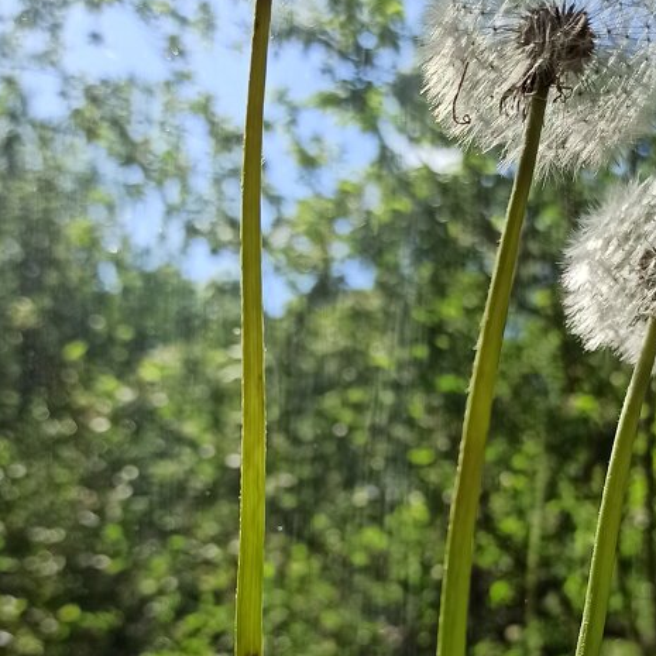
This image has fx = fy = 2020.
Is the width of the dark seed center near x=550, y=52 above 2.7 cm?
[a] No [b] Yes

[a] No

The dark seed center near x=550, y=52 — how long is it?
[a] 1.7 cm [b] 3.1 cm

[a] 1.7 cm

